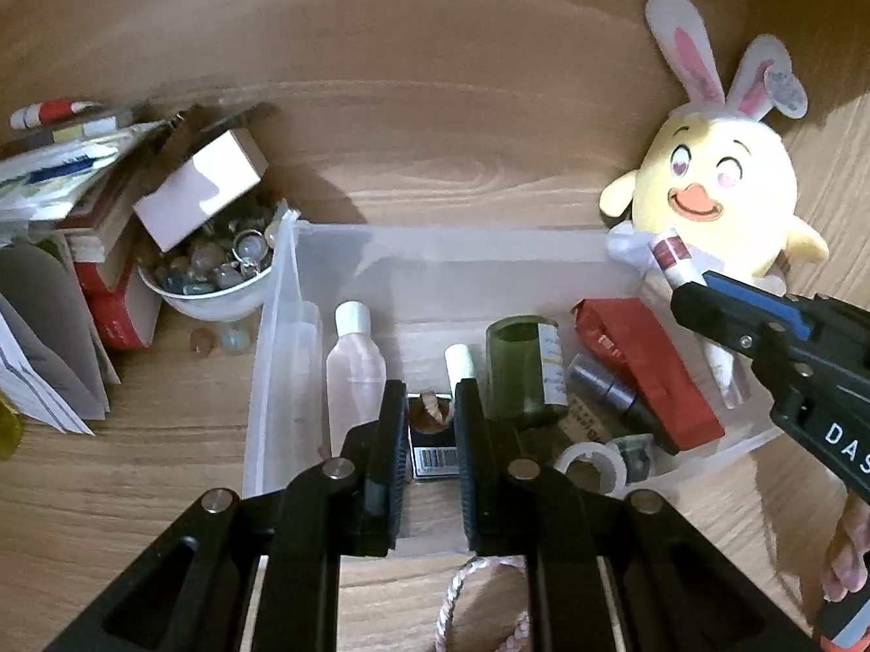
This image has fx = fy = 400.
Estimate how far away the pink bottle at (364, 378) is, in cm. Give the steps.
Real size ≈ 3.3 cm
Endpoints: (326, 378), (386, 378)
Apparent size = 386 − 326 = 60 px
Distance from the camera = focal length × real size ÷ apparent size = 400 × 3.3 ÷ 60 = 22.0 cm
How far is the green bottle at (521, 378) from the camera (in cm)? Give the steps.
Real size ≈ 5.6 cm
Endpoints: (514, 316), (527, 425)
Apparent size = √((527 − 514)² + (425 − 316)²) = 110 px
Distance from the camera = focal length × real size ÷ apparent size = 400 × 5.6 ÷ 110 = 20.4 cm
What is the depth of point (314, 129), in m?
0.252
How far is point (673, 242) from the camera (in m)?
0.148
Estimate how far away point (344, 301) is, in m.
0.242
